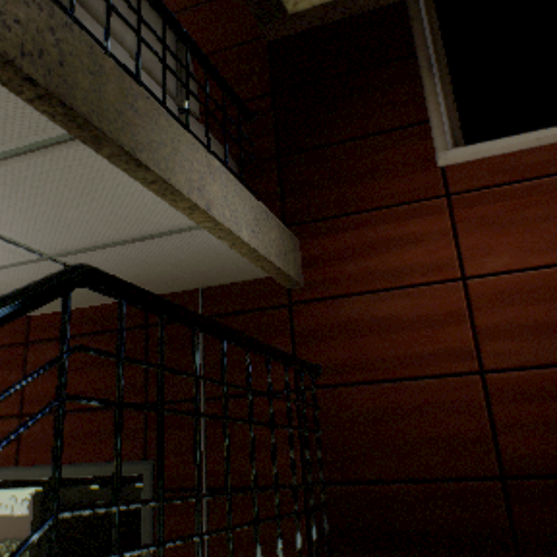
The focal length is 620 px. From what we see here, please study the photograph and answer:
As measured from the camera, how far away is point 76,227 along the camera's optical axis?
2.87 m

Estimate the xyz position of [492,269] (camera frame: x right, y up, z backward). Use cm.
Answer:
(114, 7, -346)

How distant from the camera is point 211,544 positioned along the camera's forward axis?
3.62m

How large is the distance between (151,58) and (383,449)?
2.39m

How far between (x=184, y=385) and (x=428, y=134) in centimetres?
215

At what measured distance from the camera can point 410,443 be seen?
134 inches

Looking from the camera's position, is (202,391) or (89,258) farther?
(202,391)

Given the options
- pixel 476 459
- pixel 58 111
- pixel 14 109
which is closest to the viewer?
pixel 58 111

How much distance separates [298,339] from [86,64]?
89.0 inches

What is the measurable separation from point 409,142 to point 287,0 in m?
1.25

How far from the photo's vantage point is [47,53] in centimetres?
167

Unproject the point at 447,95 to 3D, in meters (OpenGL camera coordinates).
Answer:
(1.07, 1.19, -3.96)

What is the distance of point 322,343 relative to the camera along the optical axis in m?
3.68

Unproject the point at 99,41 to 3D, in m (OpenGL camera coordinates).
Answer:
(-0.75, 1.00, -2.45)

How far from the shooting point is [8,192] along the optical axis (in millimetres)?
2451

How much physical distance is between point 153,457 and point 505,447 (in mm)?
1988

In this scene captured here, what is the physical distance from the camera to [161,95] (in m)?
3.12

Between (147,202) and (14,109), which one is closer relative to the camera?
(14,109)

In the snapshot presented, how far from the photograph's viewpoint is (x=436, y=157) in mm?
3640

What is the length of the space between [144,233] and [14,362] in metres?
2.05

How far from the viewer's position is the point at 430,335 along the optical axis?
3492 mm

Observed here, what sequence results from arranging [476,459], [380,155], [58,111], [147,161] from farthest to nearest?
[380,155], [476,459], [147,161], [58,111]

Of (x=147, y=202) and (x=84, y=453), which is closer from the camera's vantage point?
(x=147, y=202)
